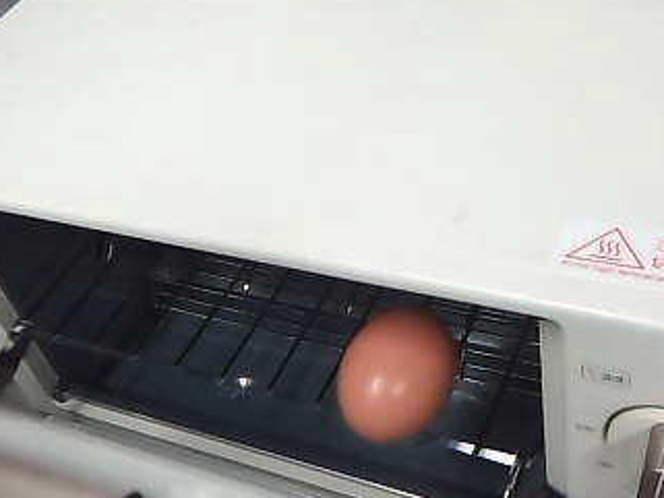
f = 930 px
Along the camera's viewing axis, the oven seen at (487,73) is 335 mm out.
Between the spot at (547,313) and the spot at (429,151), the one lying at greater depth is the spot at (429,151).
The distance of the spot at (617,218) from the spot at (429,151) is about 68 mm.
The range from the camera to the spot at (429,329) is 351 mm.
Along the camera's viewing axis, the spot at (56,5) is 436 mm out.
